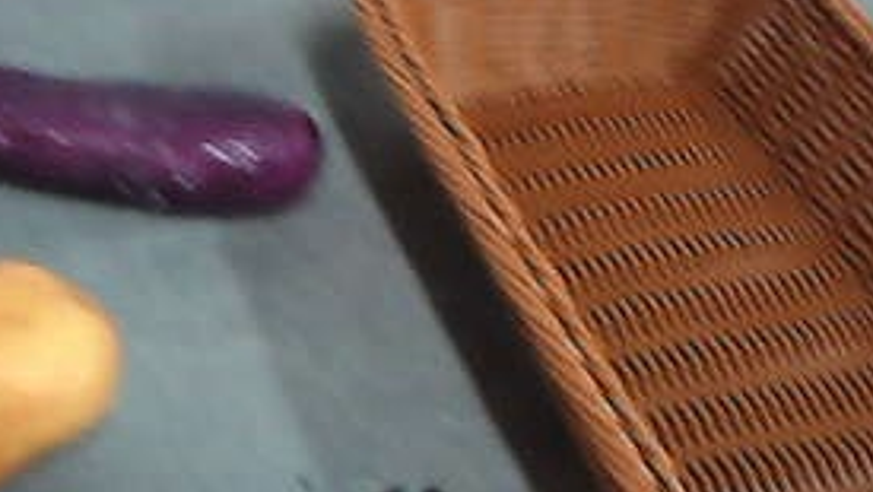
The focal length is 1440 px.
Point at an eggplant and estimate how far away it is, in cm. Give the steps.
Position in the image: (125, 141)
Edges: (37, 187), (52, 77)
Size in pixels = sqrt((52 - 37)**2 + (187 - 77)**2) = 111 px
Actual size ~ 3.6 cm
Depth = focal length * actual size / size in pixels = 1440 * 3.6 / 111 = 46.7 cm
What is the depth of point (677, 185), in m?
0.538
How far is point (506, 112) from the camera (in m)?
0.548
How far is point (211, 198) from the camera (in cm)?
46.7
